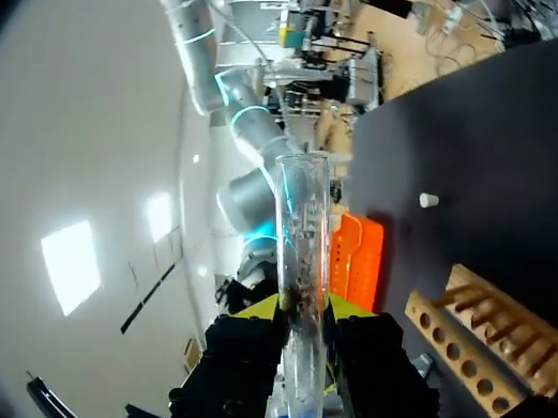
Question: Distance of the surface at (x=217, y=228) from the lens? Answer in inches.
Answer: 210.9 inches

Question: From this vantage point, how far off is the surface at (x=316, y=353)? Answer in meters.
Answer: 0.098 meters

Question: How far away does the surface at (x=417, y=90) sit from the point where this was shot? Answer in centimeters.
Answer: 32.7 centimeters

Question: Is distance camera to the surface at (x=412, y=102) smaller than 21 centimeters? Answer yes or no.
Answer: no

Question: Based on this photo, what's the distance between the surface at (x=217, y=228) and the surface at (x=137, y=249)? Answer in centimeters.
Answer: 303.3 centimeters

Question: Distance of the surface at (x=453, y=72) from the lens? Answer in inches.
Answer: 8.7 inches

